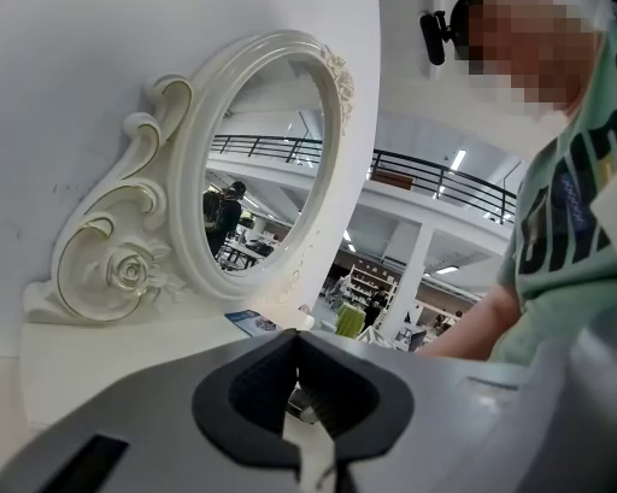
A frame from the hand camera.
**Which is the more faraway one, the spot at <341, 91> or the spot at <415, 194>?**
The spot at <415, 194> is the more distant one.

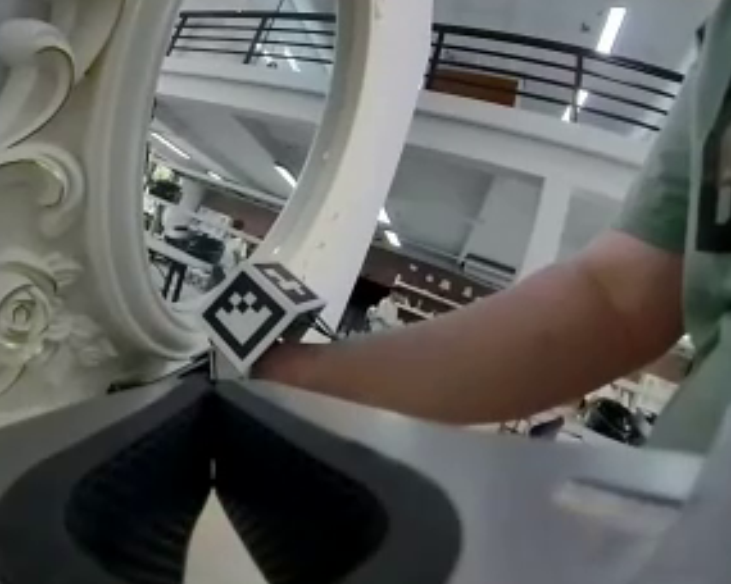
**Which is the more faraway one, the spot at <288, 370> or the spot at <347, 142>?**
The spot at <347, 142> is the more distant one.

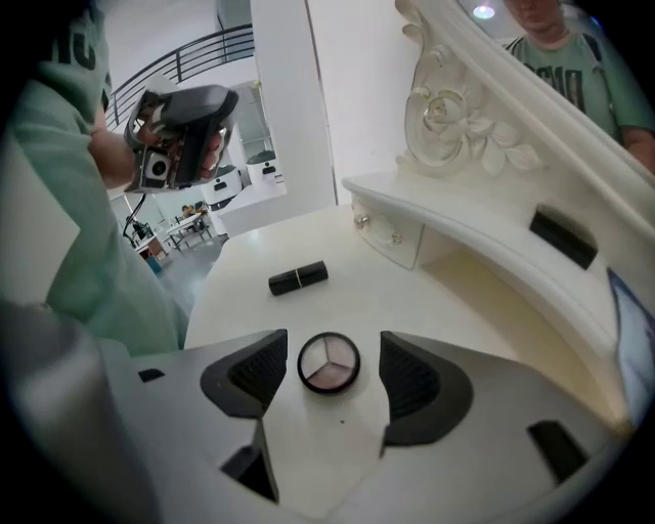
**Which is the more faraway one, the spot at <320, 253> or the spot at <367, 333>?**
The spot at <320, 253> is the more distant one.

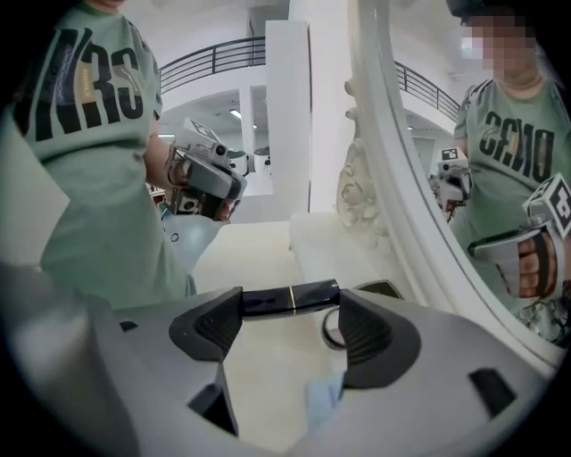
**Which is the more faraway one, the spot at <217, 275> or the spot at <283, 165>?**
The spot at <283, 165> is the more distant one.

